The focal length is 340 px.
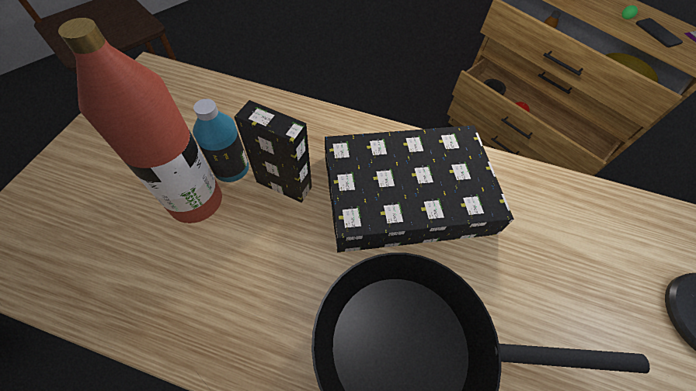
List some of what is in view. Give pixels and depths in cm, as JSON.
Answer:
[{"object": "bottle", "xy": [219, 142], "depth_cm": 50.6}, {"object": "box", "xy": [276, 149], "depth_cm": 47.4}, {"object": "pan", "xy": [423, 333], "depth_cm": 47.8}]

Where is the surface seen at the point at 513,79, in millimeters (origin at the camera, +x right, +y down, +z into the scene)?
(784, -549, 1613)

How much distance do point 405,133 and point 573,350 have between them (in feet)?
1.277

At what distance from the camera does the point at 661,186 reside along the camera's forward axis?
1801 mm

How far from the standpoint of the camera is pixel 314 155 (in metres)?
0.632

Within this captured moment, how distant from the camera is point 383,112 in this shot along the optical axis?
1.982 meters

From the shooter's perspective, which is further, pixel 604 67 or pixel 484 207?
pixel 604 67

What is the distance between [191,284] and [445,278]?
0.371 metres

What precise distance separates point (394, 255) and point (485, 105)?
1.254 meters

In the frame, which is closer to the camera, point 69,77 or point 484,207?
point 484,207

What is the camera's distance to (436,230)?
51.1 centimetres

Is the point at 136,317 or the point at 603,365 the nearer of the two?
the point at 603,365

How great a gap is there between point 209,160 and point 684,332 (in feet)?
2.448

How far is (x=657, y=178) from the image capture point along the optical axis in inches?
71.88

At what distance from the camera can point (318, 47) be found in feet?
7.396

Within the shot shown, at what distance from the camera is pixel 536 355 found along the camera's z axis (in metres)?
0.425

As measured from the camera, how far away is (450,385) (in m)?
0.446

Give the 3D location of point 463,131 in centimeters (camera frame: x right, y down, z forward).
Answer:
(20.3, -11.3, 60.0)
